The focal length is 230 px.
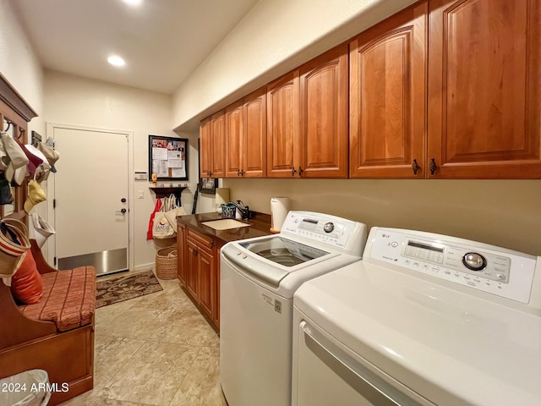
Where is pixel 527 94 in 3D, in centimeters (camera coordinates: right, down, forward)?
(88, -37, 79)

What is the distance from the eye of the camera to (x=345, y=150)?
134 cm

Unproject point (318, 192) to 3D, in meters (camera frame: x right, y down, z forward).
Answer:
(0.40, -0.09, 1.93)

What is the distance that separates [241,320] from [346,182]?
3.82 ft

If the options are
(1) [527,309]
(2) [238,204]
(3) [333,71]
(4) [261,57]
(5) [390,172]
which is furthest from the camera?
(2) [238,204]

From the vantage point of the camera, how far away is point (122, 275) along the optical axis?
334 centimetres

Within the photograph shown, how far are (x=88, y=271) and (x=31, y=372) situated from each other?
91cm

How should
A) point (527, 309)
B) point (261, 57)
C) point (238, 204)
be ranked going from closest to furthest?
point (527, 309)
point (261, 57)
point (238, 204)

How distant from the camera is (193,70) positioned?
114 inches

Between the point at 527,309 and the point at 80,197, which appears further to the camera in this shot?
the point at 80,197

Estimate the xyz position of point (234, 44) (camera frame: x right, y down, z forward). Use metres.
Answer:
(-0.32, -1.43, 2.10)

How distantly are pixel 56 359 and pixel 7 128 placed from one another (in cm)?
161

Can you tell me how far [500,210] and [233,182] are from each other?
2.50 meters

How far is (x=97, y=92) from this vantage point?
3.13m

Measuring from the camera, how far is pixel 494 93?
0.86 metres

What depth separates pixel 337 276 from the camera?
40.3 inches

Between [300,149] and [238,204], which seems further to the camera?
[238,204]

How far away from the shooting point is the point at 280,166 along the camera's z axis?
1.82 metres

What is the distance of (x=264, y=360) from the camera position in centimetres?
108

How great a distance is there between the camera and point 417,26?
1043 mm

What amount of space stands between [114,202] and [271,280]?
3231 mm

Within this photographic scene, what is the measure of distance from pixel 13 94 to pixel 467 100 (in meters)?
2.69

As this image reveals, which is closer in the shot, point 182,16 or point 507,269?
point 507,269
